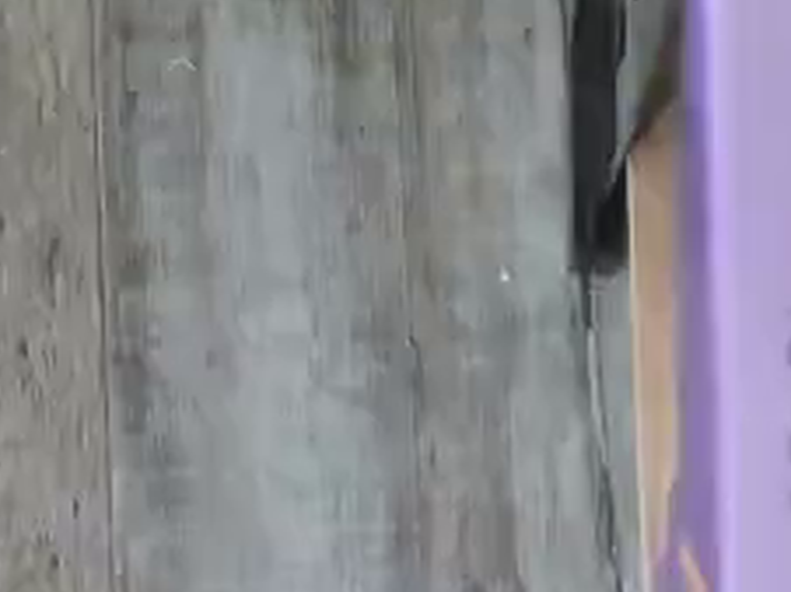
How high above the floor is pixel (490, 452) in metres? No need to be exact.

0.00

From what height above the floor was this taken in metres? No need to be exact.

0.38

